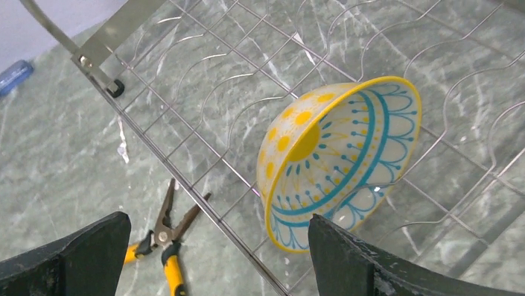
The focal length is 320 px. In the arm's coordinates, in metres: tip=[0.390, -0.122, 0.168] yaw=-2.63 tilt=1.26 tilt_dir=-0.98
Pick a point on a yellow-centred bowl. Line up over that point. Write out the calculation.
Yellow-centred bowl: pixel (339, 139)
Going straight down, the gripper lands at: (264, 260)
Gap right in the picture ≈ 0.069 m
Gap up in the picture ≈ 0.080 m
Picture right, in the arm's axes = (cos(yaw), sin(yaw)) = (cos(-2.63), sin(-2.63)) = (-0.872, -0.490)
Picture up, in the arm's axes = (-sin(yaw), cos(yaw)) = (0.490, -0.872)
Move = gap right × picture right + gap up × picture up = 0.069 × (-0.872, -0.490) + 0.080 × (0.490, -0.872) = (-0.021, -0.104) m
Target = tip + move = (0.390, -0.122) + (-0.021, -0.104) = (0.369, -0.226) m
Distance to move = √((-0.021)² + (-0.104)²) = 0.106 m
Lined up before the move (within 0.02 m)? 0.106 ≥ 0.02, so no
